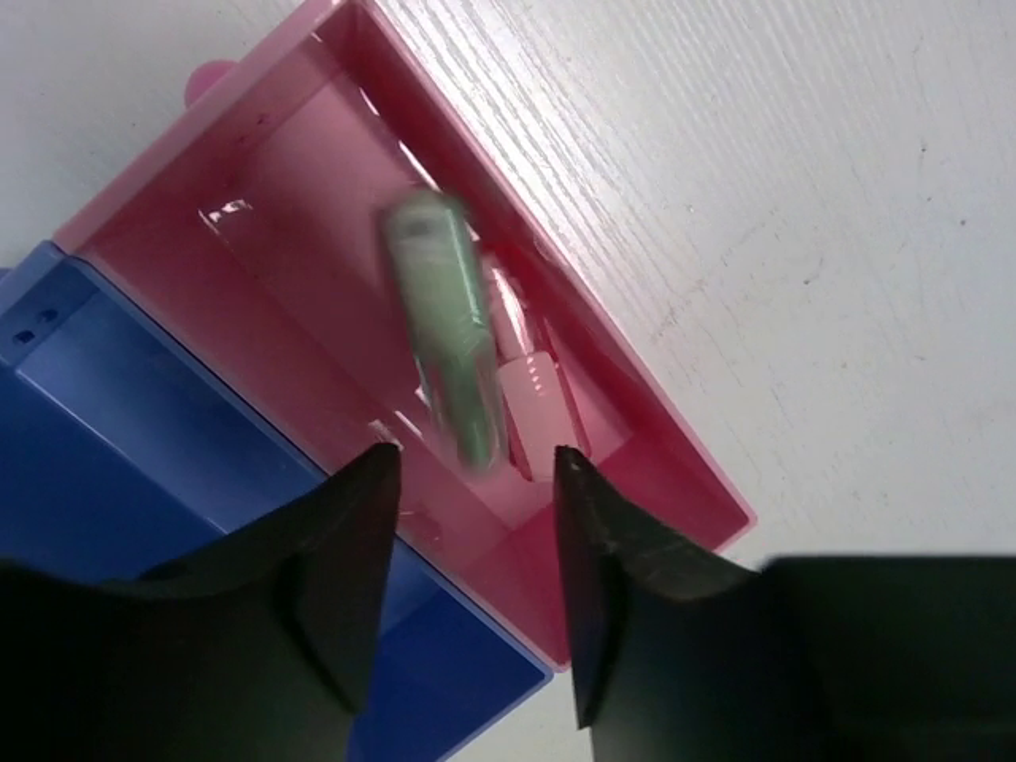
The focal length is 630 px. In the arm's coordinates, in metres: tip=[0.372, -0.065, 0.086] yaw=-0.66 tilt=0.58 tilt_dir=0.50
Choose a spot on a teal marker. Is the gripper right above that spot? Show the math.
Teal marker: pixel (445, 334)
Going straight down, the gripper lands at: (434, 374)
Error right in the picture ≈ 0.001 m
Error up in the picture ≈ 0.018 m
Picture right, in the arm's axes = (cos(yaw), sin(yaw)) = (cos(-0.66), sin(-0.66)) = (0.790, -0.613)
Picture up, in the arm's axes = (-sin(yaw), cos(yaw)) = (0.613, 0.790)
Move = error right * picture right + error up * picture up = 0.001 * (0.790, -0.613) + 0.018 * (0.613, 0.790) = (0.012, 0.014) m
Goal = tip + move = (0.372, -0.065) + (0.012, 0.014) = (0.384, -0.051) m
Length of the move = sqrt(0.012^2 + 0.014^2) = 0.018 m
Lined up (within 0.02 m)? 0.018 < 0.02, so yes
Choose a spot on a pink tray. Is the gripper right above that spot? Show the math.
Pink tray: pixel (286, 175)
Going straight down, the gripper lands at: (434, 374)
Error right in the picture ≈ -0.041 m
Error up in the picture ≈ 0.062 m
Picture right, in the arm's axes = (cos(yaw), sin(yaw)) = (cos(-0.66), sin(-0.66)) = (0.790, -0.613)
Picture up, in the arm's axes = (-sin(yaw), cos(yaw)) = (0.613, 0.790)
Move = error right * picture right + error up * picture up = -0.041 * (0.790, -0.613) + 0.062 * (0.613, 0.790) = (0.006, 0.074) m
Goal = tip + move = (0.372, -0.065) + (0.006, 0.074) = (0.378, 0.009) m
Length of the move = sqrt(0.006^2 + 0.074^2) = 0.074 m
Lined up (within 0.02 m)? 0.074 >= 0.02, so no
